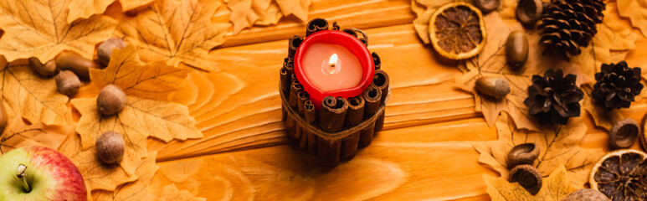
The cinnamon stick at pixel [351, 121] appears at a camera distance of 64 cm.
Relative to the camera, the point at [59, 1] sits at a depth of 71 cm.
The segment joining the maple leaf at pixel [504, 71] and the red candle at pixel [333, 65] has a length of 16 cm.
The maple leaf at pixel [504, 71] is at a depth of 73 cm.
Looking at the point at [506, 37] and the red candle at pixel [333, 65], what sits nearer the lens is the red candle at pixel [333, 65].
The range from the camera to the pine cone at pixel [553, 97] is 69 cm.
The point at [500, 101] is at a depth of 71 cm.
